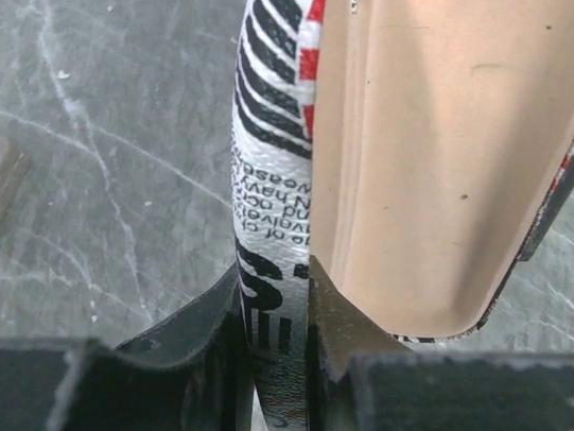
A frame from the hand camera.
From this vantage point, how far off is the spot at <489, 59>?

113 millimeters

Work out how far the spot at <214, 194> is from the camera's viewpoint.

367 millimeters

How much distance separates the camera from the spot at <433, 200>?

146 millimeters

